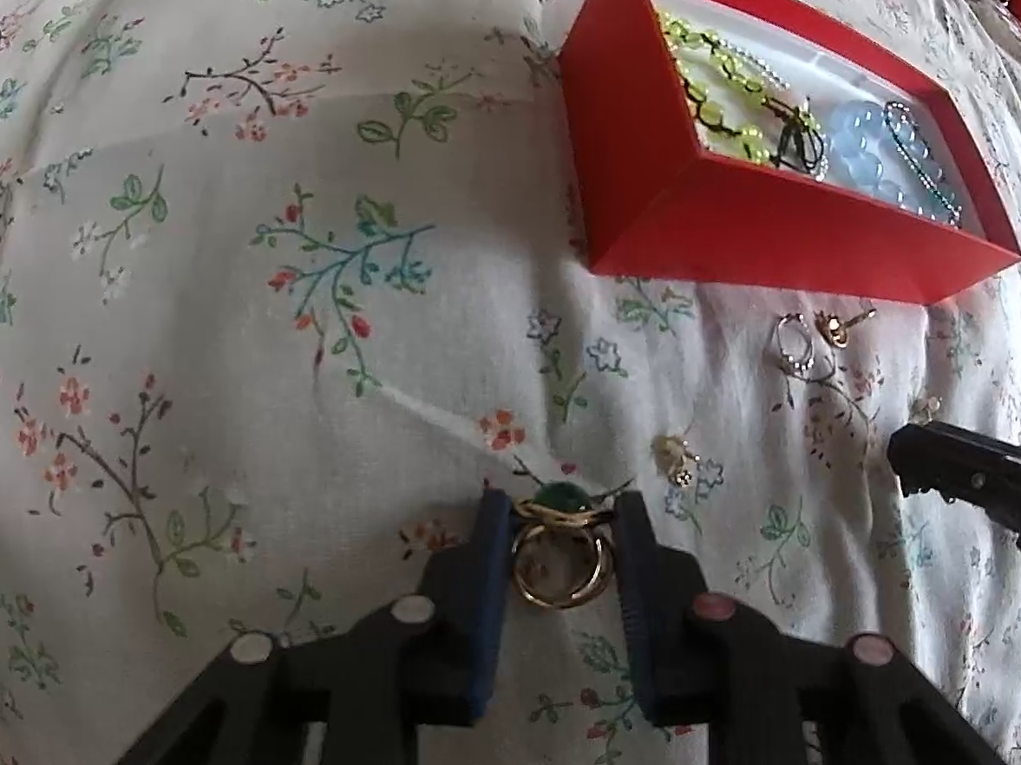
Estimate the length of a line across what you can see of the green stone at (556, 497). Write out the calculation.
Actual size ≈ 1.4 cm
Endpoints: (533, 497), (590, 497)
Size in the image = 590 - 533 = 57 px
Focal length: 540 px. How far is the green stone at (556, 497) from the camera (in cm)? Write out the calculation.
Distance from the camera = focal length × actual size / size in the image = 540 × 1.4 / 57 = 13.3 cm
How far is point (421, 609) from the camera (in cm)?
7.8
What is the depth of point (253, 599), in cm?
9.7
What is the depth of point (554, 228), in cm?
14.4
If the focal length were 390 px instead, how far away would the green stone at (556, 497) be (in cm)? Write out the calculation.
Distance from the camera = focal length × actual size / size in the image = 390 × 1.4 / 57 = 9.6 cm
